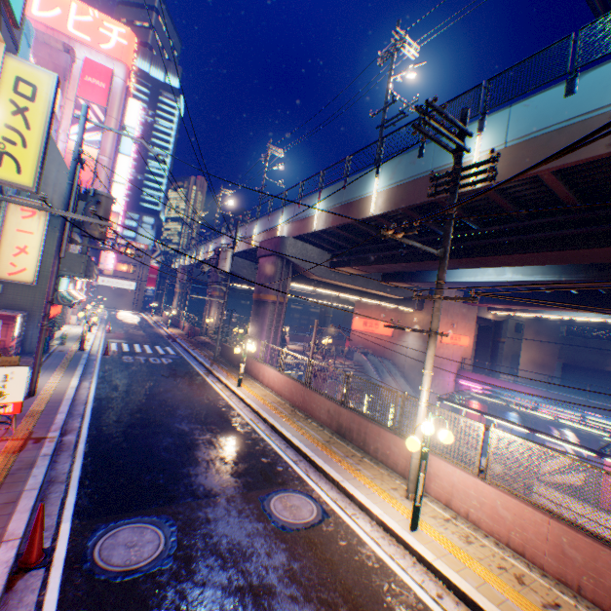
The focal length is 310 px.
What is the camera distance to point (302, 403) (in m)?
13.4

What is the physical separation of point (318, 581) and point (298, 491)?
2532 millimetres

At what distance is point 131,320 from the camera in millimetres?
41631

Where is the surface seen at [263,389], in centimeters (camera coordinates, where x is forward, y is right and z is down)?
(1600, -215, 428)

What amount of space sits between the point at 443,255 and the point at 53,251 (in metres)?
18.5

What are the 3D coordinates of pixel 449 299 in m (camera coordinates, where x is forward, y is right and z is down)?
(7.79, 3.60, -0.15)

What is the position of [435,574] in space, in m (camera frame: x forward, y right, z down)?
(5.62, 2.32, 4.81)

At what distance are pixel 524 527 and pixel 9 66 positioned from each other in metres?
13.8

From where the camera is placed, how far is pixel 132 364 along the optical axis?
690 inches

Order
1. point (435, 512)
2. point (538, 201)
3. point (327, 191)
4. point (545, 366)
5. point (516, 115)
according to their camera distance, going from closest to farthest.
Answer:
point (435, 512), point (516, 115), point (538, 201), point (327, 191), point (545, 366)

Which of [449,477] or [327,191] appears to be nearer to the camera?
[449,477]

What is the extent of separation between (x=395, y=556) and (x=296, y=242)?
18567 mm

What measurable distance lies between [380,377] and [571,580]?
24.1 meters

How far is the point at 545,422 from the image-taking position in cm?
2513

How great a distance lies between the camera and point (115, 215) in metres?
36.9

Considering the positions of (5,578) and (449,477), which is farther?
(449,477)

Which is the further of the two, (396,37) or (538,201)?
(396,37)

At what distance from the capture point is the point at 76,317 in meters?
27.6

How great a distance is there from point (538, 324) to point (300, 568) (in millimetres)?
51255

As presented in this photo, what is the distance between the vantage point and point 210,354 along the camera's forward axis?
23.8 metres

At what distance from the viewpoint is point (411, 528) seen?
21.4 feet

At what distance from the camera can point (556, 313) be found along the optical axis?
96.6 feet

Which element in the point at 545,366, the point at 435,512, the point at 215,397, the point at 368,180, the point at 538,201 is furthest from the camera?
the point at 545,366
